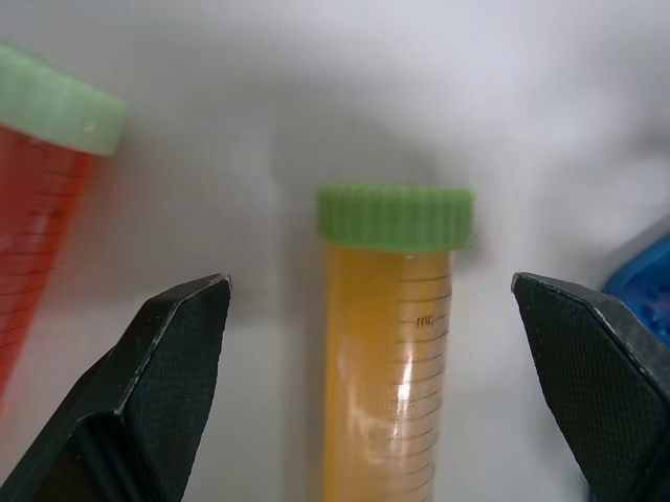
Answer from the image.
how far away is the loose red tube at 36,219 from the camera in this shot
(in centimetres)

It's roughly 9.1 cm from the lens.

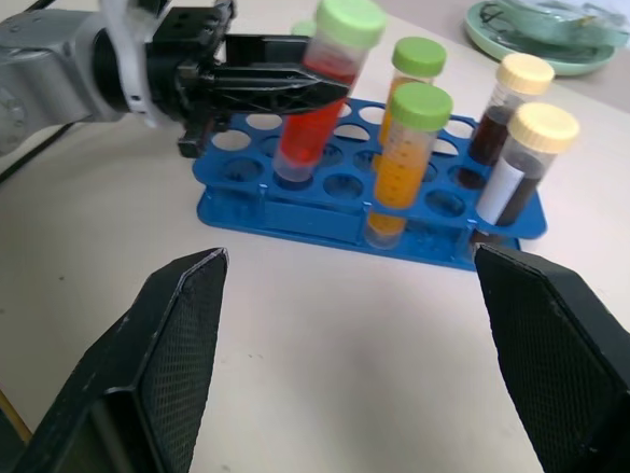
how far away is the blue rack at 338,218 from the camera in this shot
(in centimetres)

It's roughly 28.3 cm from the lens.

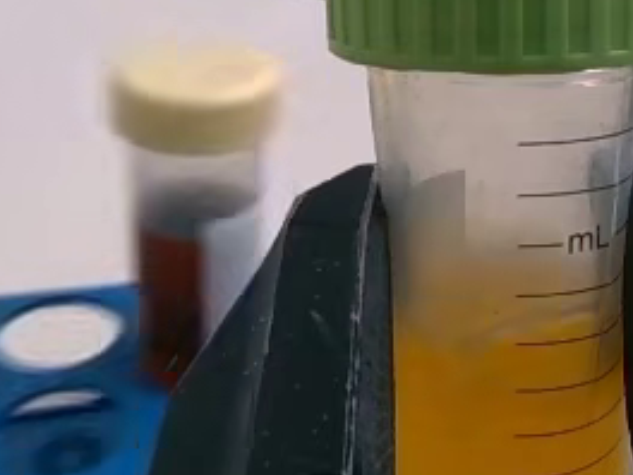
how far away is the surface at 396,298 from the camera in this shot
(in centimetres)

It's roughly 9.2 cm from the lens.

